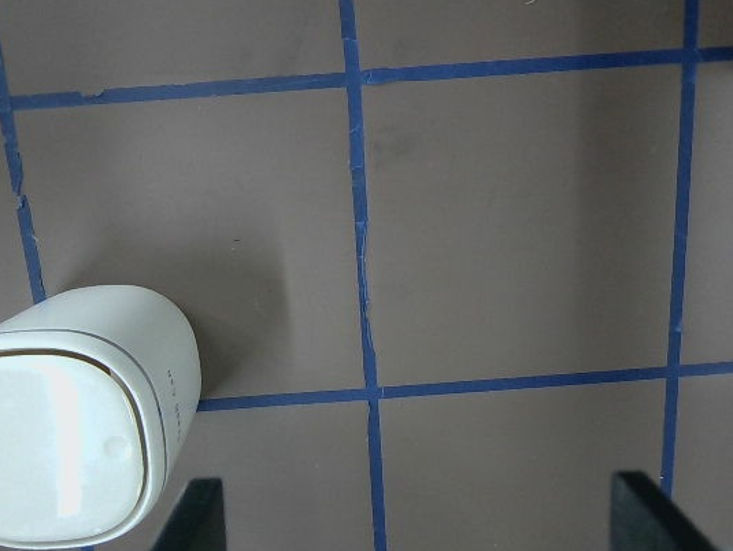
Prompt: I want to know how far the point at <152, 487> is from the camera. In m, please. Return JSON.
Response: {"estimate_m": 0.368}

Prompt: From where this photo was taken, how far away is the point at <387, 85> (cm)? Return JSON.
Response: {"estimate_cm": 43.7}

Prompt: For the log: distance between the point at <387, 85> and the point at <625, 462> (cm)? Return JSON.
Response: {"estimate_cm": 35.6}

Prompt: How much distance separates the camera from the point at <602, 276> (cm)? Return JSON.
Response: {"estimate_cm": 47.7}

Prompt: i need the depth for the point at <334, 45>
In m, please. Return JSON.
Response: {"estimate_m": 0.429}

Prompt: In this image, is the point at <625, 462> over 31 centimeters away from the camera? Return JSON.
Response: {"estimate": true}

